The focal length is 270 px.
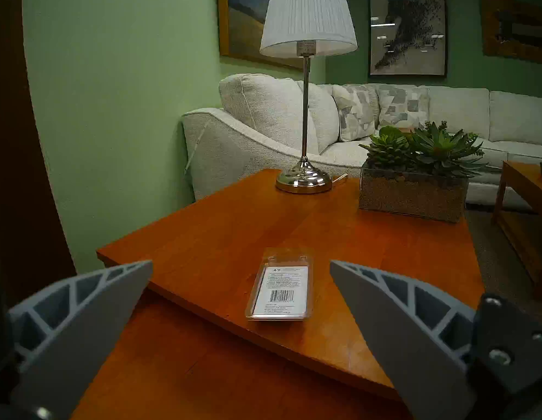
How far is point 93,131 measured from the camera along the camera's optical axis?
721 mm

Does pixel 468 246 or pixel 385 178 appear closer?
pixel 468 246

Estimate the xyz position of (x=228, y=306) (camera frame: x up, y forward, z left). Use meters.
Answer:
(-0.117, 0.316, 0.049)

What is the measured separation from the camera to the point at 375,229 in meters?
0.494

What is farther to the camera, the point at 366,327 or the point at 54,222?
the point at 54,222

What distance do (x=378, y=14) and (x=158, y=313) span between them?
10.704 feet

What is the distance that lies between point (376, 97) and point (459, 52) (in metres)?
1.053

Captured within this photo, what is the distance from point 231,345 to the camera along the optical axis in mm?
382

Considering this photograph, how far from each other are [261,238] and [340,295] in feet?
0.578

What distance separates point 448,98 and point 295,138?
2.107m

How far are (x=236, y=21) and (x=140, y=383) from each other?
1.478 metres

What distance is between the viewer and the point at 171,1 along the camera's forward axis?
87.4 centimetres

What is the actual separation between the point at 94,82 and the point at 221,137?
1.505 feet

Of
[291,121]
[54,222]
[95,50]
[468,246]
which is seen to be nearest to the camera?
[468,246]

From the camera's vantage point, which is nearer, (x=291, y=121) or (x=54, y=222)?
(x=54, y=222)

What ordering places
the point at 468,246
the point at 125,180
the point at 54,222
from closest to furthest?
the point at 468,246 → the point at 54,222 → the point at 125,180

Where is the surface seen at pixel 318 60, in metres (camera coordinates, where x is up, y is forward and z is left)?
(1.571, 2.692, -0.527)

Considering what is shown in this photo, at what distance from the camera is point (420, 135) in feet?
1.771

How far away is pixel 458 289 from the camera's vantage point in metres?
0.335

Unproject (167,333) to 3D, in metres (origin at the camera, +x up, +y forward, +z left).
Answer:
(-0.194, 0.392, 0.157)

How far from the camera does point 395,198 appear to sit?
1.781 ft

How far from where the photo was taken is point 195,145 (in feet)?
3.406

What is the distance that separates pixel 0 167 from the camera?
474 mm
